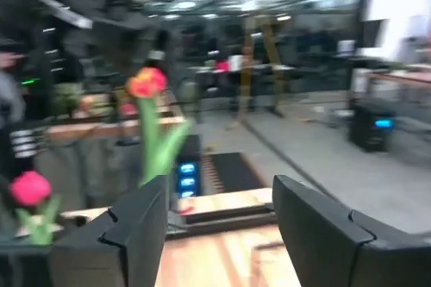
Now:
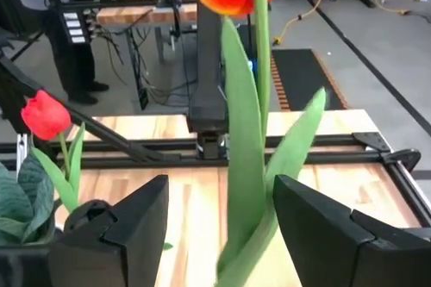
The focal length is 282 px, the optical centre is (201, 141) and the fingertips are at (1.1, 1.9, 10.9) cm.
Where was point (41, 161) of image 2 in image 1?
[21, 216]
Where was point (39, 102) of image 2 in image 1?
[29, 177]
